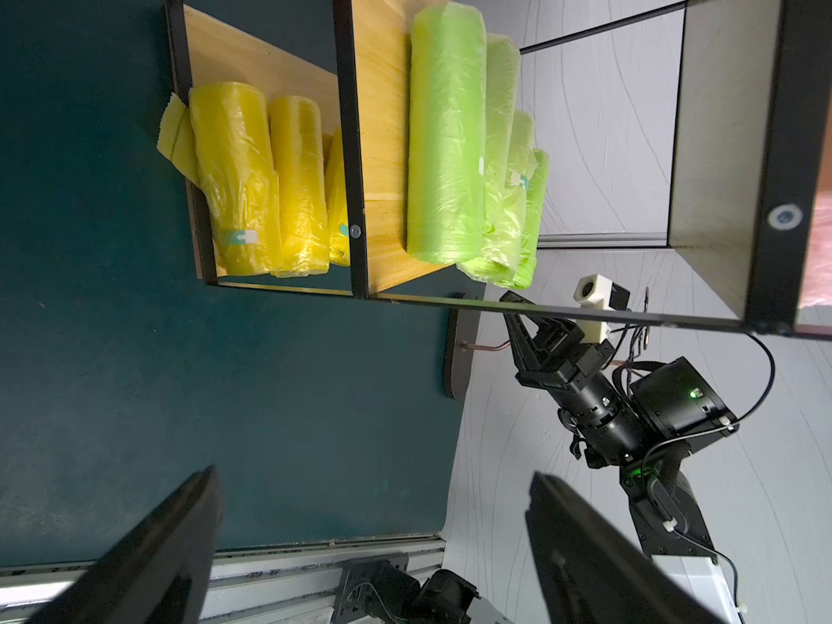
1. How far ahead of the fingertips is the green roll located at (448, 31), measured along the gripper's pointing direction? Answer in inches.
7.0 inches.
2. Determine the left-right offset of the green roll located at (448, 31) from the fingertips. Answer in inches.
1.6 inches right.
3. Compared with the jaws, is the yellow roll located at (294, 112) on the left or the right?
Left.
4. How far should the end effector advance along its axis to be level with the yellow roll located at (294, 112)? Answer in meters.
0.275 meters.
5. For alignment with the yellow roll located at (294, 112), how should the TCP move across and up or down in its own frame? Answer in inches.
2.7 inches left, 3.0 inches up.
